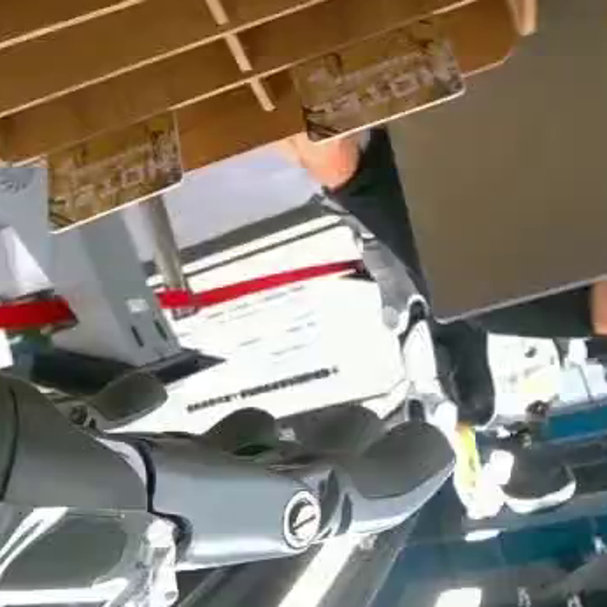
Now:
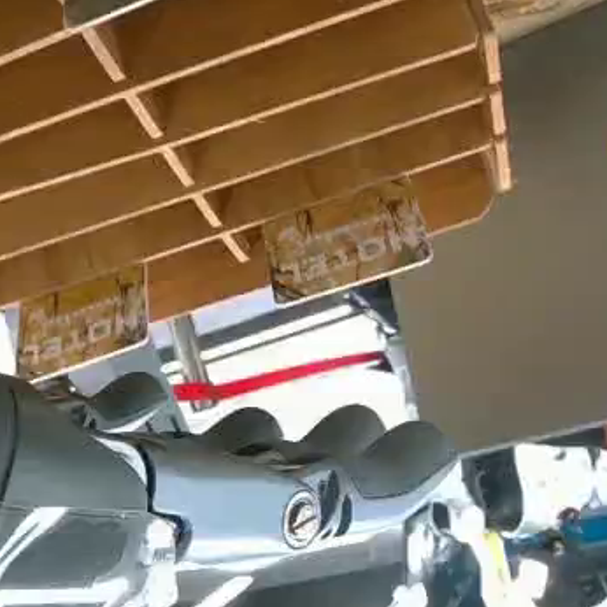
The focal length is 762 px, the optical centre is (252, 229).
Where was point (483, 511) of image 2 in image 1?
[456, 407]
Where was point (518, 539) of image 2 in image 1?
[488, 432]
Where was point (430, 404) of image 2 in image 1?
[435, 267]
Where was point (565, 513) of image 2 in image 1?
[534, 406]
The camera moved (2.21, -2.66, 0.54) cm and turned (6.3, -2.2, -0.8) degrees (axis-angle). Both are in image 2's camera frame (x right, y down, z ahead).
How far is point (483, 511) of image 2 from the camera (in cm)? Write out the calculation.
Match in image 1: (456, 407)
Lens distortion: small
Corrected for the turn = (456, 407) rotated by (-6.3, 2.2, 0.8) degrees = (492, 504)
Shift in x = 492 − 483 = 9 px, too small to triangulate
Depth by eye ≈ 214.9 cm
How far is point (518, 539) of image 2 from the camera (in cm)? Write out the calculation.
Match in image 1: (488, 432)
Lens distortion: small
Corrected for the turn = (488, 432) rotated by (-6.3, 2.2, 0.8) degrees = (526, 532)
Shift in x = 526 − 518 = 8 px, too small to triangulate
Depth by eye ≈ 222.3 cm
